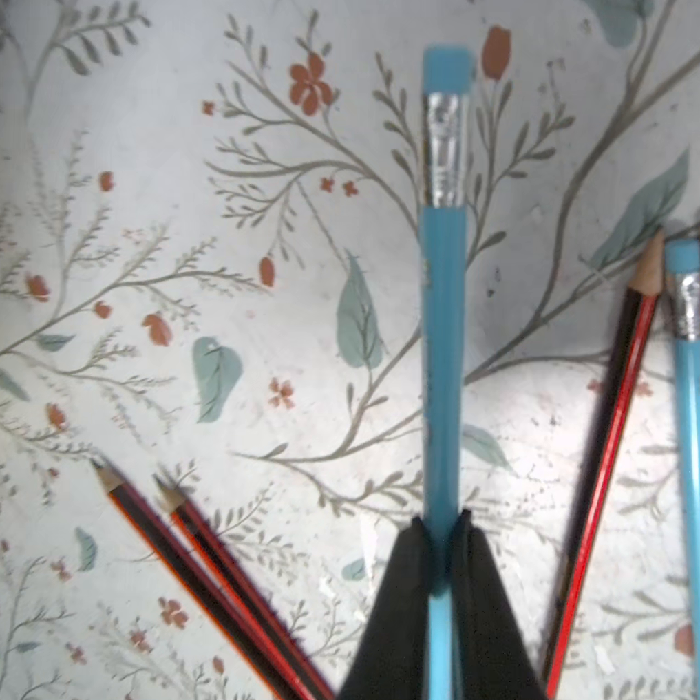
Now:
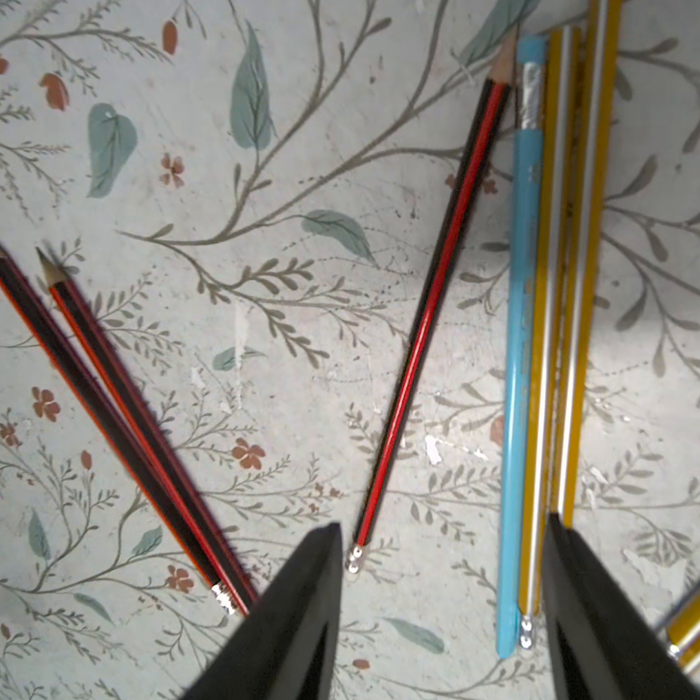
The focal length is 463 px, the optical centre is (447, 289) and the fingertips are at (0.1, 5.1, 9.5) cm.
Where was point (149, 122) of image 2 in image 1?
[253, 350]
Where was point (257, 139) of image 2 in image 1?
[368, 358]
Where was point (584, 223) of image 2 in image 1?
out of view
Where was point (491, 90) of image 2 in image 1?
[640, 303]
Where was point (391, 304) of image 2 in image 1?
[537, 512]
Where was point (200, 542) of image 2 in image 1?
out of view
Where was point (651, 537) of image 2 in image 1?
out of view
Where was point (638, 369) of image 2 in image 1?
out of view
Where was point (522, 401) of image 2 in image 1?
out of view
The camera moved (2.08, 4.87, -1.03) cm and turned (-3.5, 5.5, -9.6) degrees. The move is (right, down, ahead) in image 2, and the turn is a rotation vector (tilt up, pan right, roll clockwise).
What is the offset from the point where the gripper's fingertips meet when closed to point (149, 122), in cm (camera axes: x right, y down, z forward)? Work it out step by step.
Same point in image 1: (253, 350)
Lens distortion: small, but non-square pixels can throw off triangulation
Estimated depth ≈ 15.1 cm
Right of the camera ≈ -9.7 cm
Down from the camera ≈ -5.1 cm
Offset = (right, down, depth) - fingertips = (-9.7, -5.1, 15.1) - (0.1, 5.1, 9.5) = (-9.8, -10.2, 5.6) cm
Between the fingers? no
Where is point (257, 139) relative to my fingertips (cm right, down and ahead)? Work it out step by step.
Same point in image 1: (368, 358)
Lens distortion: small, but non-square pixels can throw off triangulation
Estimated depth ≈ 14.3 cm
Right of the camera ≈ -5.9 cm
Down from the camera ≈ -4.3 cm
Offset = (right, down, depth) - fingertips = (-5.9, -4.3, 14.3) - (0.1, 5.1, 9.5) = (-6.0, -9.4, 4.8) cm
Between the fingers? no
